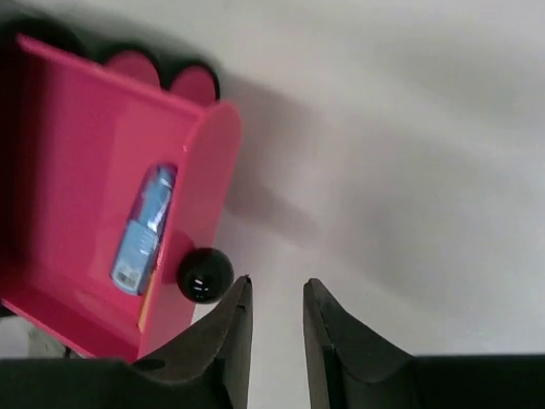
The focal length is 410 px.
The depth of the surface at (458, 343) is 266 mm.
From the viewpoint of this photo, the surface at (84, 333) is 259 mm away.
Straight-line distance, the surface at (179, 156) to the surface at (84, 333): 130 mm.
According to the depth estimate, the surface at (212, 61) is 361 mm from the camera.
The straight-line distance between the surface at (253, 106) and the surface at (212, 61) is 59 mm.
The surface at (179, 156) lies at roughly 234 mm from the camera.
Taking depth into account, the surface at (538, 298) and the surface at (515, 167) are 80 mm apart.
